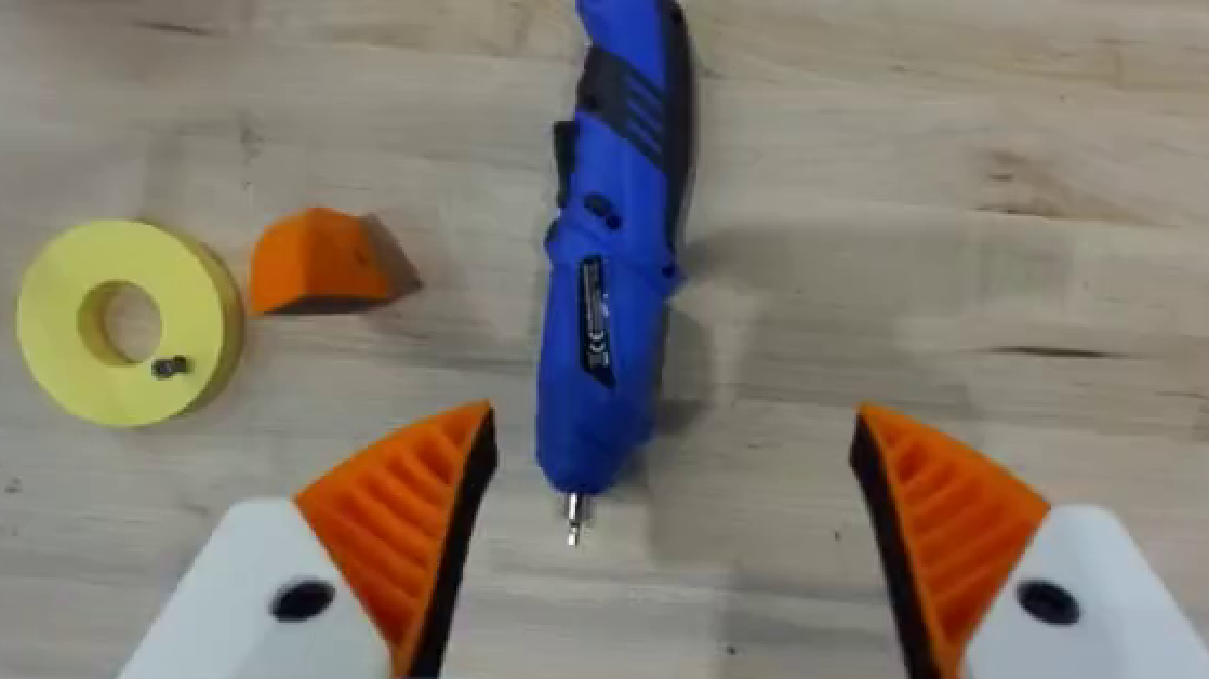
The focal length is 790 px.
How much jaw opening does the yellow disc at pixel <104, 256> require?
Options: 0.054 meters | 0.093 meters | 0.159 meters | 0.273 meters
0.093 meters
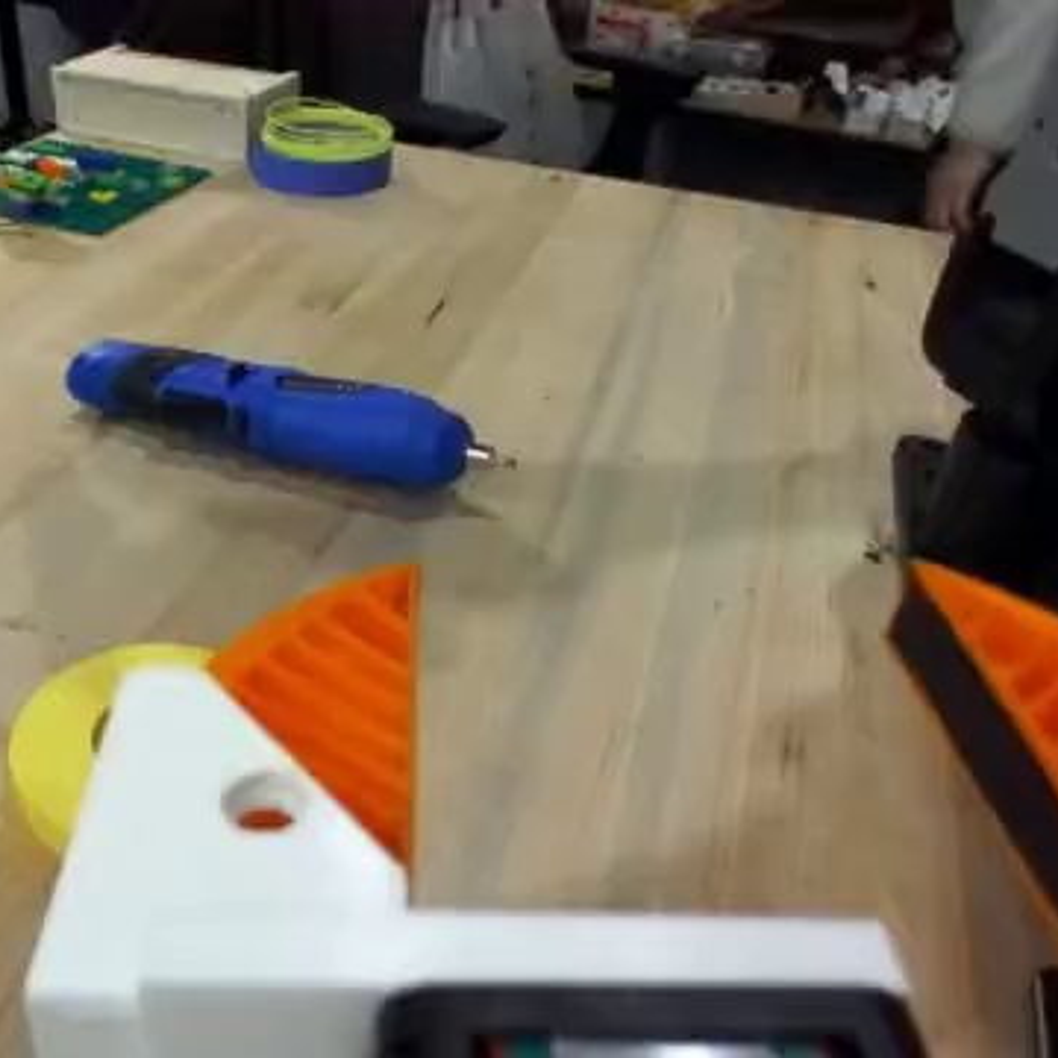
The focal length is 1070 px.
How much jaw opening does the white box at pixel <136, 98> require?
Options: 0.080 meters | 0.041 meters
0.080 meters
